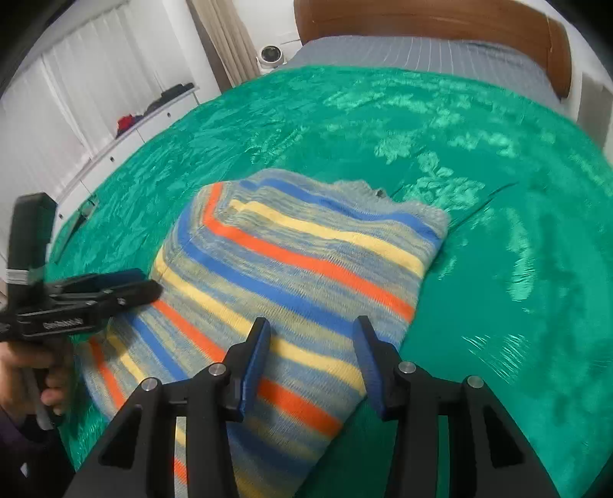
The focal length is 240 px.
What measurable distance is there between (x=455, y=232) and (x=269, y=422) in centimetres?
15.7

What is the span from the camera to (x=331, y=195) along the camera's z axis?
0.559 ft

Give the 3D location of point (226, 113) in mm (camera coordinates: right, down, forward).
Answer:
(-203, -363, 465)

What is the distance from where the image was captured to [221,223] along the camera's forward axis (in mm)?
175

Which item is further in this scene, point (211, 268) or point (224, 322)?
point (211, 268)

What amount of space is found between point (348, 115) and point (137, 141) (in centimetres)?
181.7

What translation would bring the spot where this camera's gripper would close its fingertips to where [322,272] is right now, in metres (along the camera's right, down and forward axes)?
(0.006, -0.030, 0.001)

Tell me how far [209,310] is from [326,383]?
0.272ft

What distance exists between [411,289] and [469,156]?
0.592ft

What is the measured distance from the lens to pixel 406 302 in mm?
116

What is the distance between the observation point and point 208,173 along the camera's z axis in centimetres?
26.8

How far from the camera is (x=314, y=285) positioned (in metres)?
0.13

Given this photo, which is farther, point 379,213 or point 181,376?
point 379,213

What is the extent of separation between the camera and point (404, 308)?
115 mm

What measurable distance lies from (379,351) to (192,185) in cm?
28.0

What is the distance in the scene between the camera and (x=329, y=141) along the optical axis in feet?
0.81

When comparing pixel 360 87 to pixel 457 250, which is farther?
pixel 360 87

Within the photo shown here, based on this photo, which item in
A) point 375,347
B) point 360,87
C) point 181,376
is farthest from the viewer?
point 360,87

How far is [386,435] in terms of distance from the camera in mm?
84

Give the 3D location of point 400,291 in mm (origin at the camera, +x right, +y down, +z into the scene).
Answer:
(48, 16, 119)

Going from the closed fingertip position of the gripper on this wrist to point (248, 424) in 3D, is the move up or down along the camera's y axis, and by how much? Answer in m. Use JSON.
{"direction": "down", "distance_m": 0.040}

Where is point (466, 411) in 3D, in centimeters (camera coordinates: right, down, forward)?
(5.0, 4.7, 5.1)

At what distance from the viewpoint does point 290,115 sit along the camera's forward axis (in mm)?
334

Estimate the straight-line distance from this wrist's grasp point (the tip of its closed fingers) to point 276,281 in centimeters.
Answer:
3.3

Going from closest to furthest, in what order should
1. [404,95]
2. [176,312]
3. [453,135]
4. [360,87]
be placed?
1. [176,312]
2. [453,135]
3. [404,95]
4. [360,87]

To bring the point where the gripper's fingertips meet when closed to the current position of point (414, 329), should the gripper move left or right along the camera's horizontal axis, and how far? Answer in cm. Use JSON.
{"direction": "right", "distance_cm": 5.2}

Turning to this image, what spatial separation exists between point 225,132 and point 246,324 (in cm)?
37.4
